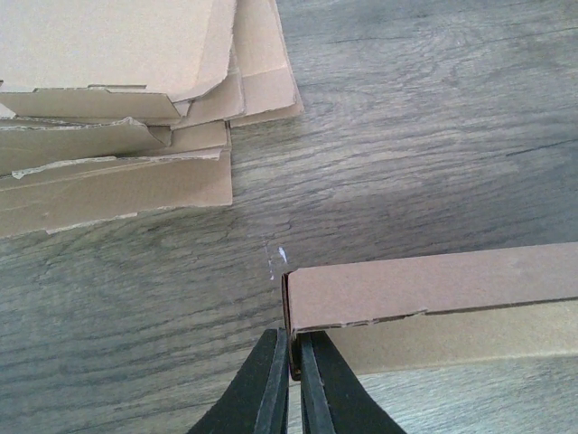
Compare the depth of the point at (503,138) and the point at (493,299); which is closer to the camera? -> The point at (493,299) is nearer.
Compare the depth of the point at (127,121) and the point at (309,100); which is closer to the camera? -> The point at (127,121) is nearer.
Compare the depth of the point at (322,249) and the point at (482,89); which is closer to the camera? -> The point at (322,249) is nearer.
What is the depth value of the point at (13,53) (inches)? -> 11.6 inches, roughly.
